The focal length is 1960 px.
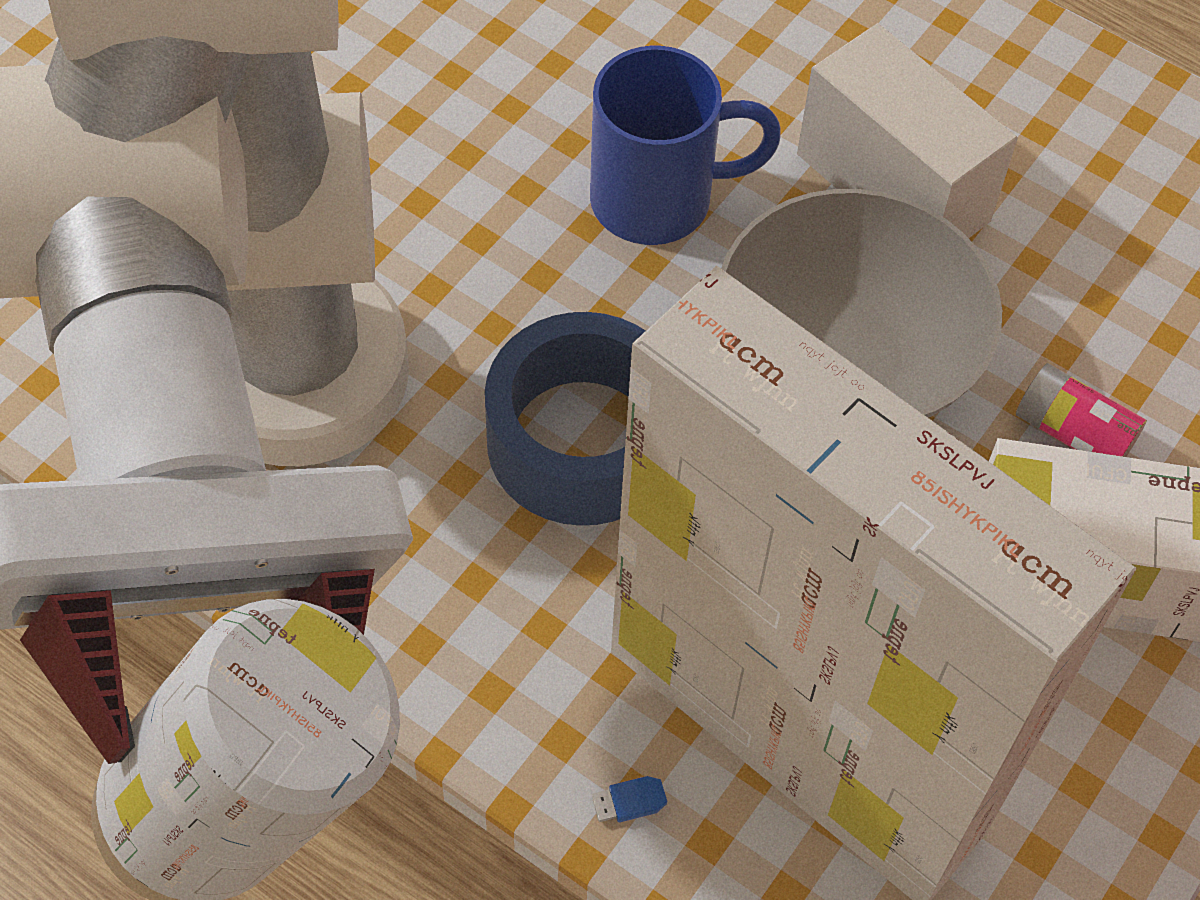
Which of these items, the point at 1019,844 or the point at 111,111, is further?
the point at 1019,844

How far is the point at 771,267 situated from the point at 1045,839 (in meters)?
0.345

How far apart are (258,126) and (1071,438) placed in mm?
475

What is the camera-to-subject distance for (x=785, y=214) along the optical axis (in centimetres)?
108.3

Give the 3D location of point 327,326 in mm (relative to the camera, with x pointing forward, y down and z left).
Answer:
(996, -63, 138)

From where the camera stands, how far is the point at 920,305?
1098 mm

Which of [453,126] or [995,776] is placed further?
[453,126]

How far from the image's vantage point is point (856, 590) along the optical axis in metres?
0.762

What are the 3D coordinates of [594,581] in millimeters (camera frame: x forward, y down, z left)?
(1019, 68, 3)

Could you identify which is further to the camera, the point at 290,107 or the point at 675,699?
the point at 675,699

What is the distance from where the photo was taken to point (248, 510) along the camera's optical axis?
2.337 feet

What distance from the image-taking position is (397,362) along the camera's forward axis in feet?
3.431

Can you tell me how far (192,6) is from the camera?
0.711m

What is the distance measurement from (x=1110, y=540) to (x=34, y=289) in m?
0.518

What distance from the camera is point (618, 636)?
0.976 metres

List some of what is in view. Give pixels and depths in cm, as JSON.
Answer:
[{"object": "mug", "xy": [663, 172], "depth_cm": 107.4}]

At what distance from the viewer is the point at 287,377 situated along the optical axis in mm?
1016

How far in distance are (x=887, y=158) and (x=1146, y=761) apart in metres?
0.356
